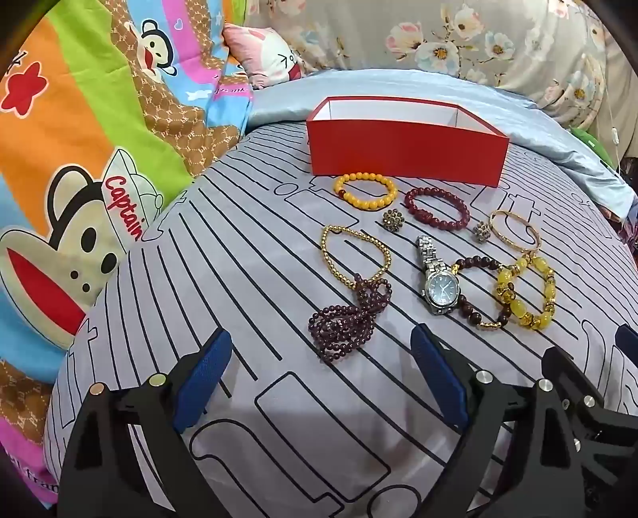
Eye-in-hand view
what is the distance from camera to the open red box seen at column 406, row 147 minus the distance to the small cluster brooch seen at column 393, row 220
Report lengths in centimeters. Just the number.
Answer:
3.1
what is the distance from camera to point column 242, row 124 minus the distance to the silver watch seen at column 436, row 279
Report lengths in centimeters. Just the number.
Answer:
29.2
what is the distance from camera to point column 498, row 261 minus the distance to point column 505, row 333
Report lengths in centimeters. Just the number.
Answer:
3.7
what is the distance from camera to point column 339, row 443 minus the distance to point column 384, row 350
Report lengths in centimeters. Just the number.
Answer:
-3.3
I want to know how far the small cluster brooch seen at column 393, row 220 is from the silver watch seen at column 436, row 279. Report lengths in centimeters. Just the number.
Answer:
6.8
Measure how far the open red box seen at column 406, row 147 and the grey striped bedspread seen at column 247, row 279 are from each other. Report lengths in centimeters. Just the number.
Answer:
19.8
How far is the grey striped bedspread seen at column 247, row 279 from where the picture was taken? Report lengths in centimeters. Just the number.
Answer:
17.2
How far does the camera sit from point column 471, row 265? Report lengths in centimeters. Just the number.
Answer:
15.9
